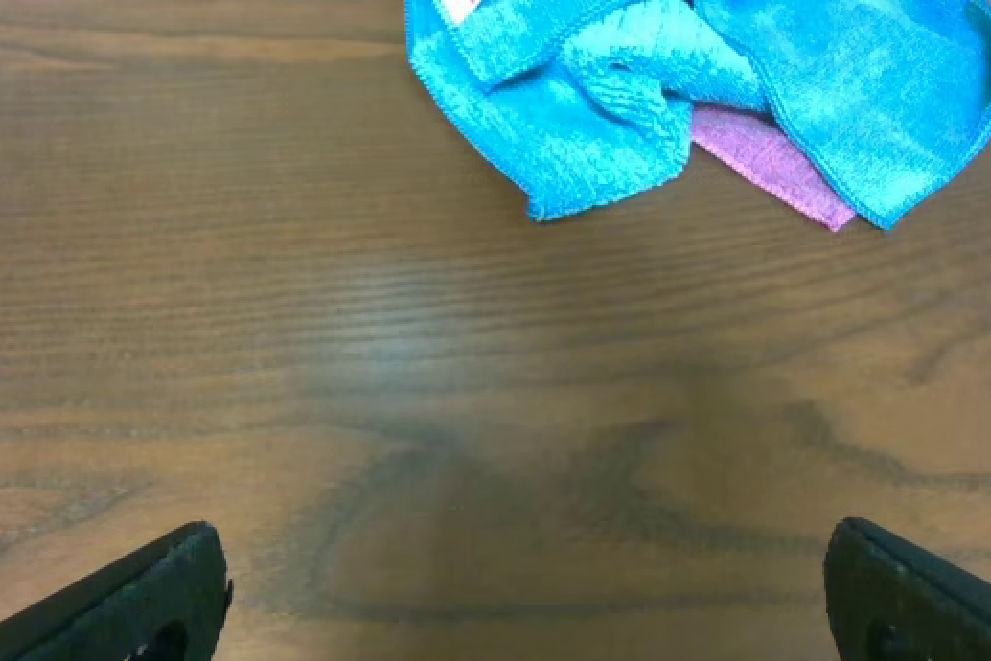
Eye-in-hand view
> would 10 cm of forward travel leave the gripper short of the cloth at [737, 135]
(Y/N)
Y
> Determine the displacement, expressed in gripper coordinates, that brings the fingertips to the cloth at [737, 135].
right by 9.6 cm, then up by 4.1 cm, then forward by 21.4 cm
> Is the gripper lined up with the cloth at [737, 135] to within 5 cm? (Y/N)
N
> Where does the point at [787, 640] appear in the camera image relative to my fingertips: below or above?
below
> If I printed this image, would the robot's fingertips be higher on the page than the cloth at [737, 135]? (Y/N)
N
